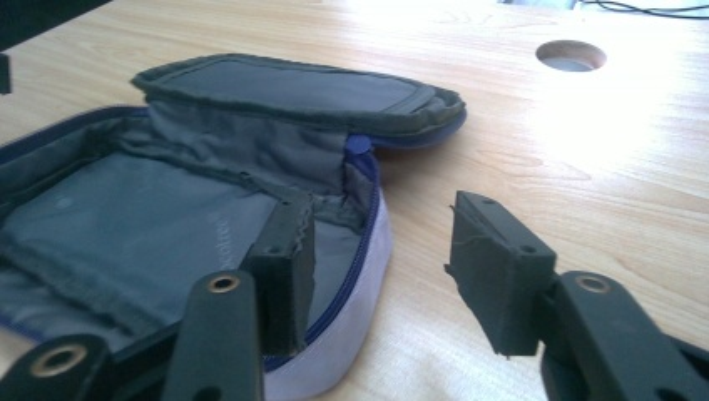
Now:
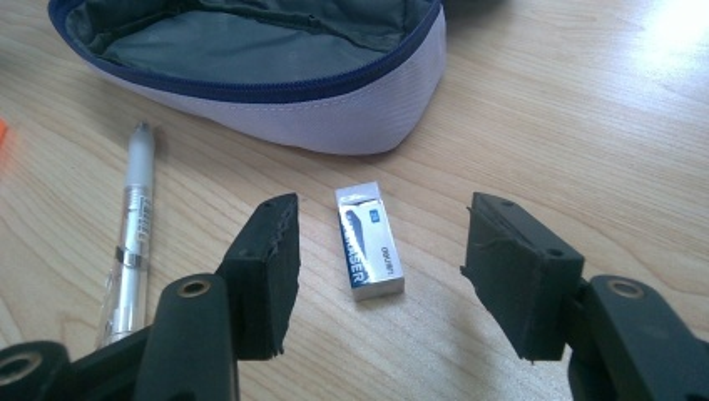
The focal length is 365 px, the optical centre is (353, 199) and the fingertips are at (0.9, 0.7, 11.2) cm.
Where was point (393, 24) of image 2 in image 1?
[333, 185]
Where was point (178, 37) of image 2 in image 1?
[92, 199]
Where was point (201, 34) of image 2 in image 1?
[119, 193]
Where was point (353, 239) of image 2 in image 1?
out of view
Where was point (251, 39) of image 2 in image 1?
[175, 201]
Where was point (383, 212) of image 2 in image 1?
out of view
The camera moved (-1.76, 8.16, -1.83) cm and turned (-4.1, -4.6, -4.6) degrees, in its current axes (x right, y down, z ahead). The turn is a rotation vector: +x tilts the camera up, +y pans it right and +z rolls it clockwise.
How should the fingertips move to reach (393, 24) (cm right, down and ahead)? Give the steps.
Same point in image 1: (333, 185)
Lens distortion: small
Corrected for the turn = (333, 185) rotated by (4.1, 4.6, 4.6) degrees = (365, 158)
Shift in y = 158 - 24 = 134 px
Pixels from centre = 158 - 199 = -41 px
Depth = (focal length · move down - pixels from centre · move ahead) / shift = (365 · 8.16 - (-41) · (-1.83)) / 134 = (2978.4 - 75.03) / 134 = 2903.37 / 134 = 21.7 cm
Right of the camera = (x - centre x) · depth / focal length = (393 - 353) · 21.7 / 365 = 2.4 cm
Down from the camera = (y - centre y) · depth / focal length = (24 - 199) · 21.7 / 365 = -10.4 cm
From the fingertips = (right, down, depth) - fingertips = (2.4, -10.4, 21.7) - (0.9, 0.7, 11.2) = (1.5, -11.1, 10.5) cm
Between the fingers? no
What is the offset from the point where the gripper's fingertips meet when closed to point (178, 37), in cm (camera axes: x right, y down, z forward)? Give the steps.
Same point in image 1: (92, 199)
Lens distortion: small
Corrected for the turn = (92, 199) rotated by (4.1, 4.6, 4.6) degrees = (135, 155)
Shift in y = 155 - 37 = 118 px
Pixels from centre = 155 - 199 = -44 px
Depth = (focal length · move down - pixels from centre · move ahead) / shift = (365 · 8.16 - (-44) · (-1.83)) / 118 = (2978.4 - 80.52) / 118 = 2897.88 / 118 = 24.6 cm
Right of the camera ≈ -12.0 cm
Down from the camera ≈ -11.1 cm
From the fingertips = (right, down, depth) - fingertips = (-12.0, -11.1, 24.6) - (0.9, 0.7, 11.2) = (-12.9, -11.8, 13.4) cm
Between the fingers? no
